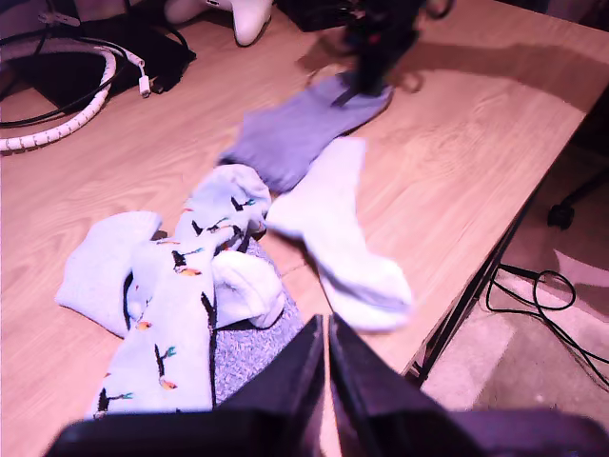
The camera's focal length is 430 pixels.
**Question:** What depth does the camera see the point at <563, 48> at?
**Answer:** approximately 23.8 inches

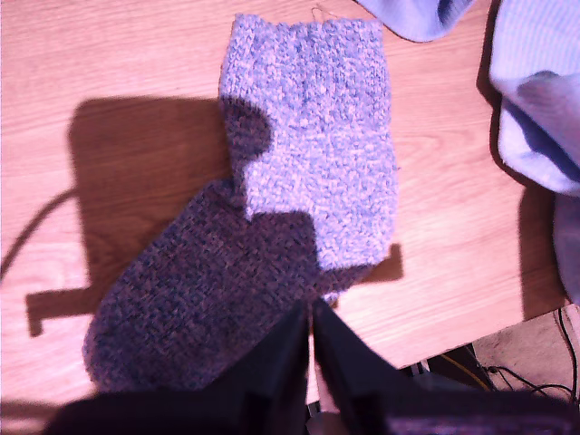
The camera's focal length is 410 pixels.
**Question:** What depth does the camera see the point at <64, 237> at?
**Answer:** approximately 7.5 inches

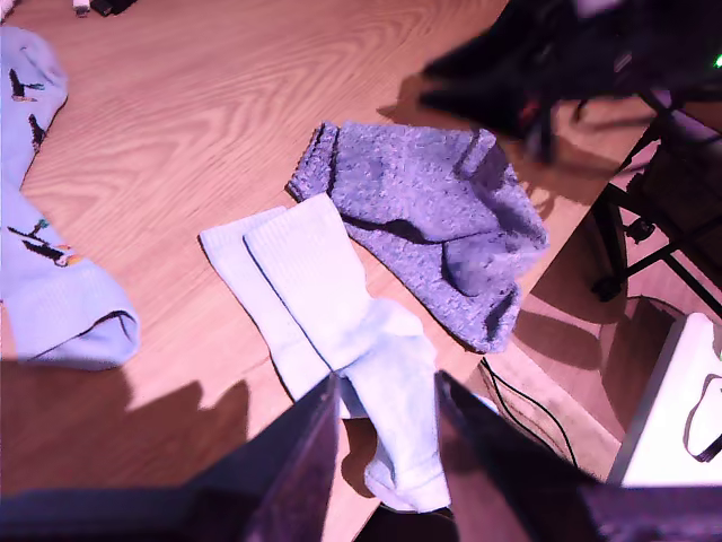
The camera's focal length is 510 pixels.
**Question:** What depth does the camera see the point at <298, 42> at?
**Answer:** approximately 19.0 inches

